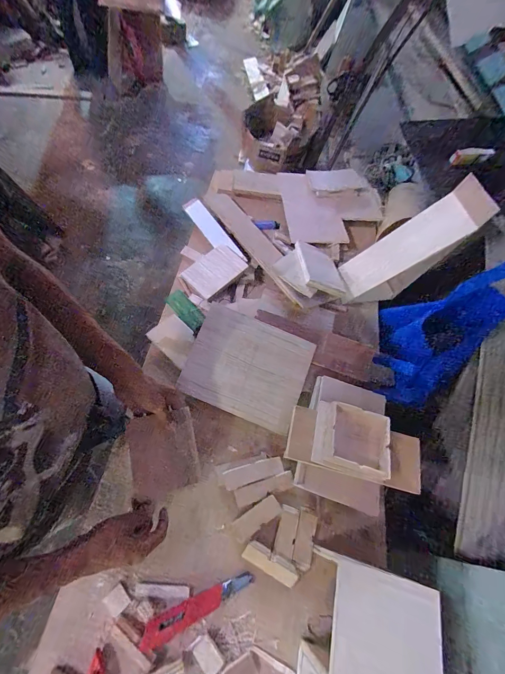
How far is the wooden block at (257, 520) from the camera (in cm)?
53.1
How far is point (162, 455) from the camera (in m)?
0.502
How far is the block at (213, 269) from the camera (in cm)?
75.6
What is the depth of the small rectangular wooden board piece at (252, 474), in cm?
57.0
